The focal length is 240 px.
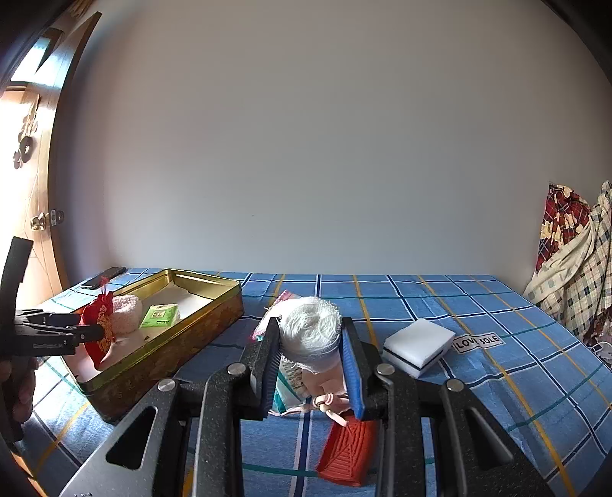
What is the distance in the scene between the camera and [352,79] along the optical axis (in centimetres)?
39.7

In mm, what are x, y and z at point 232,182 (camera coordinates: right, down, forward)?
(-171, -181, 488)

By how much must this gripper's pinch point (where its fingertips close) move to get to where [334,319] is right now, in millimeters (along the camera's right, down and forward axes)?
(11, -10, -22)

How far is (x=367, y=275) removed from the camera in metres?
0.528

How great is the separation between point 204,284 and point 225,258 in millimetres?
158

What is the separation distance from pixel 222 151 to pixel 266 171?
121 mm

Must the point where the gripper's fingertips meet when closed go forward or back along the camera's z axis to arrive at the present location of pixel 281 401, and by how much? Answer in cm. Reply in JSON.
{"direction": "forward", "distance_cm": 3.7}

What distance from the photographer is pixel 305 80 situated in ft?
1.333

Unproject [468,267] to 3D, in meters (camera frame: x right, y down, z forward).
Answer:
(0.413, 0.010, 0.505)

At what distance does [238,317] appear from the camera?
34.3 cm

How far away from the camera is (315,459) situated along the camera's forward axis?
0.435 ft

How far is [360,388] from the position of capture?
0.225 feet

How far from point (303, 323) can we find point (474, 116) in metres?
0.641

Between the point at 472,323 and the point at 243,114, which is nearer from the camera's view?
the point at 472,323

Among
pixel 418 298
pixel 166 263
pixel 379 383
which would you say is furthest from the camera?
pixel 166 263

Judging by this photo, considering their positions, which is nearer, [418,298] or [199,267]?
[418,298]

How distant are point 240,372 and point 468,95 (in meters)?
0.697

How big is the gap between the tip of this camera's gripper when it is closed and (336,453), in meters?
0.106

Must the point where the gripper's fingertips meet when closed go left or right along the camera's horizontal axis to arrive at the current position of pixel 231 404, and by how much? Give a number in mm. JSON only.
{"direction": "left", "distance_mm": 24}

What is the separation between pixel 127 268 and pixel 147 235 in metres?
0.147

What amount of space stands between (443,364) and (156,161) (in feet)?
2.375

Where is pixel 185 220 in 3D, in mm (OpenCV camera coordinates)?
(-306, -108, 520)

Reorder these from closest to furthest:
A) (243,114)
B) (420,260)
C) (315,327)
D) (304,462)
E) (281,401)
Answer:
(315,327) → (304,462) → (281,401) → (243,114) → (420,260)

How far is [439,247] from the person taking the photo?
1.635ft

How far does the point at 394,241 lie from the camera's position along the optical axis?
0.502m

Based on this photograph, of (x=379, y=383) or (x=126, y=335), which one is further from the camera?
(x=126, y=335)

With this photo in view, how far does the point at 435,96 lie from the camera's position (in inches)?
15.33
